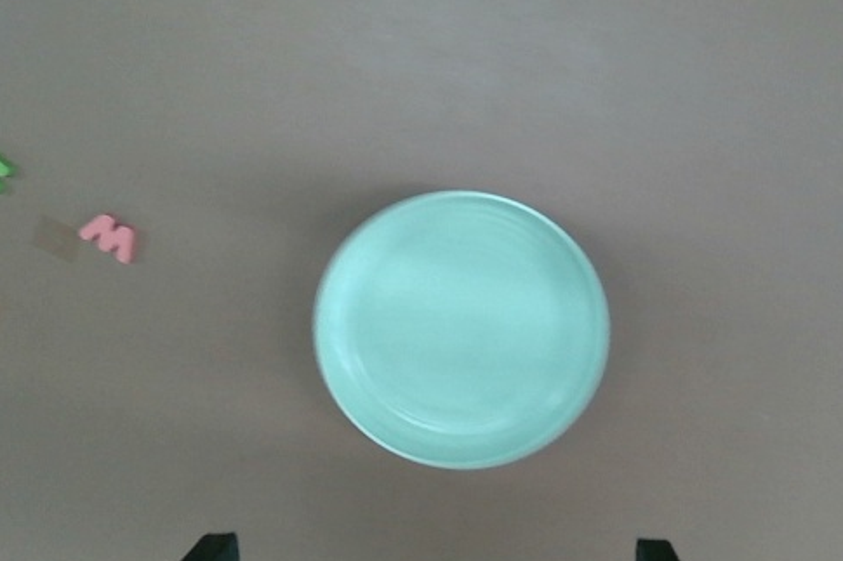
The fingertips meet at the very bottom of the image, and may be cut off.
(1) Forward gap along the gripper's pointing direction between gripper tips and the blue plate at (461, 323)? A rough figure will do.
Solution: around 32 cm
